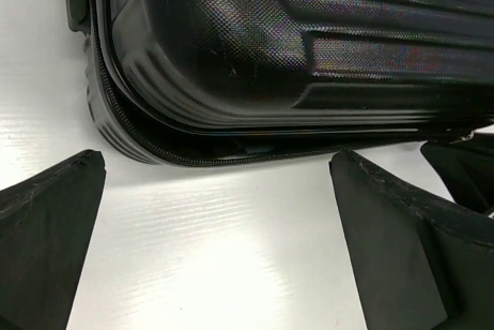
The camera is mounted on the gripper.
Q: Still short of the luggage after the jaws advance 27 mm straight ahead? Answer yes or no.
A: yes
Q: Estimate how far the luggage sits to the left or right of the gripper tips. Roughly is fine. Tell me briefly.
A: Estimate: 24 mm to the right.
